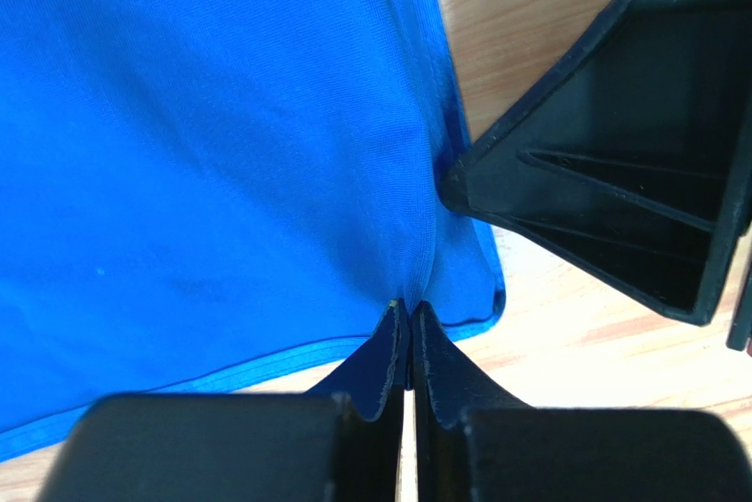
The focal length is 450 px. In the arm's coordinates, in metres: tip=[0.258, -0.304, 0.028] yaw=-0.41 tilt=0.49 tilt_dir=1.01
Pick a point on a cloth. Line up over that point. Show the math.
Cloth: pixel (210, 140)
Going straight down, the gripper lands at: (407, 287)
Gap right in the image ~ -0.062 m
Gap up in the image ~ 0.054 m
Image right, in the arm's axes = (cos(yaw), sin(yaw)) = (cos(-0.41), sin(-0.41)) = (0.917, -0.399)
Image up, in the arm's axes = (-sin(yaw), cos(yaw)) = (0.399, 0.917)
Move = gap right * image right + gap up * image up = -0.062 * (0.917, -0.399) + 0.054 * (0.399, 0.917) = (-0.035, 0.074) m
Target = tip + move = (0.258, -0.304) + (-0.035, 0.074) = (0.223, -0.230) m
Length of the move = sqrt((-0.035)**2 + 0.074**2) = 0.082 m
Lined up already (within 0.02 m)? 0.082 >= 0.02, so no
